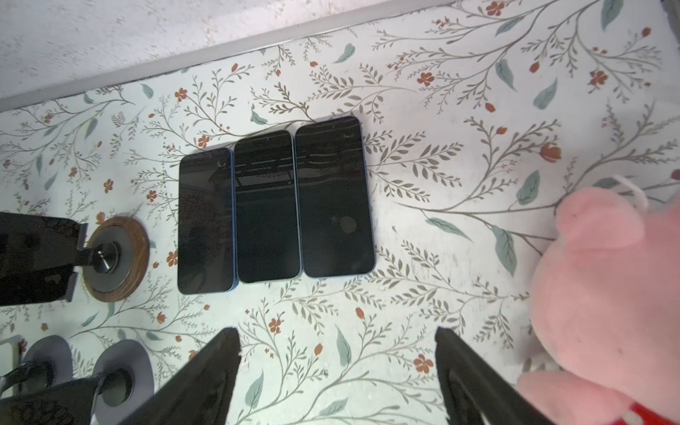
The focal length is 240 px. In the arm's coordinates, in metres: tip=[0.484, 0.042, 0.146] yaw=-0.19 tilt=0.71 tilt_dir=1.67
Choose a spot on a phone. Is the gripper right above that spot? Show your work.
Phone: at (336, 232)
Spot straight below the gripper: (367, 294)
Offset right in the image: about -0.026 m
Offset up in the image: about 0.053 m
Image right, in the arm's axes = (cos(yaw), sin(yaw)) = (cos(-0.19), sin(-0.19)) = (0.982, -0.189)
Image up, in the arm's axes = (-sin(yaw), cos(yaw)) = (0.189, 0.982)
Move = offset right * image right + offset up * image up = -0.026 * (0.982, -0.189) + 0.053 * (0.189, 0.982) = (-0.016, 0.057) m
Target = tip + move = (0.484, 0.042) + (-0.016, 0.057) = (0.468, 0.099) m
Length of the move = sqrt((-0.016)^2 + 0.057^2) = 0.059 m
Lined up (within 0.02 m)? 0.059 >= 0.02, so no
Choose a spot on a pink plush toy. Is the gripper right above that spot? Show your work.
Pink plush toy: at (605, 297)
Spot straight below the gripper: (367, 294)
Offset right in the image: about 0.133 m
Offset up in the image: about 0.010 m
Image right, in the arm's axes = (cos(yaw), sin(yaw)) = (cos(-0.19), sin(-0.19)) = (0.982, -0.189)
Image up, in the arm's axes = (-sin(yaw), cos(yaw)) = (0.189, 0.982)
Move = offset right * image right + offset up * image up = 0.133 * (0.982, -0.189) + 0.010 * (0.189, 0.982) = (0.132, -0.015) m
Target = tip + move = (0.484, 0.042) + (0.132, -0.015) = (0.616, 0.027) m
Length of the move = sqrt(0.132^2 + (-0.015)^2) = 0.133 m
Lined up (within 0.02 m)? 0.133 >= 0.02, so no
